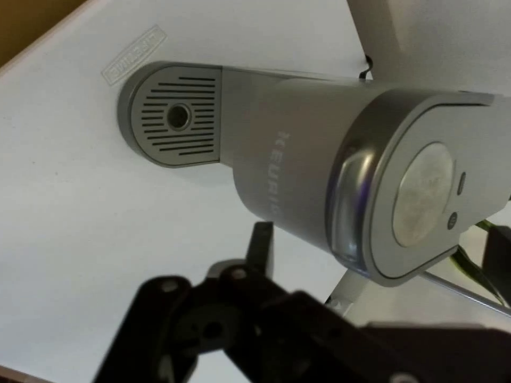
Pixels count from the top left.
(1) Splitting the image down the middle, would the right piece hold more or less of the shiny handle than the left piece?
Solution: more
(2) Suppose two copies of the shiny handle slid sideways at the same speed in opposite directions. Which way, right or left, is the one that exits the photo last going?
Solution: left
(3) If a crop mistakenly cut the round drip tray located at (176, 114) out of the photo, which half was removed, left or right?
Solution: left
